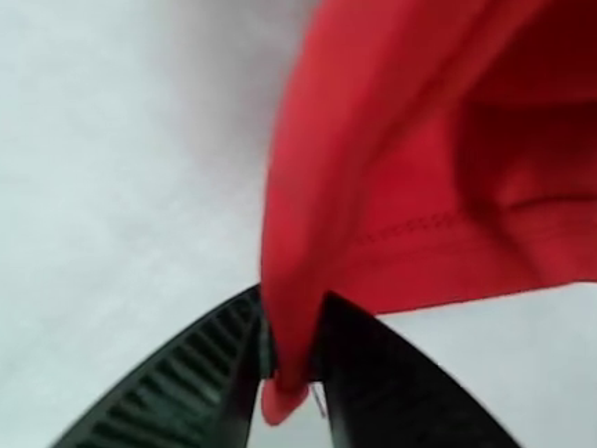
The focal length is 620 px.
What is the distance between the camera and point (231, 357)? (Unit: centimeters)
Around 11cm.
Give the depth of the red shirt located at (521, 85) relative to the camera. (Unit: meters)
That's 0.12m.
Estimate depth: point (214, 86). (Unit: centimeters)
I'd say 13cm.
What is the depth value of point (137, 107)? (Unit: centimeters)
It's 13cm away.
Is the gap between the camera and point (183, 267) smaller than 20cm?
yes
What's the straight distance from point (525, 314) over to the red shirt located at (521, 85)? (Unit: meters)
Looks like 0.05m.
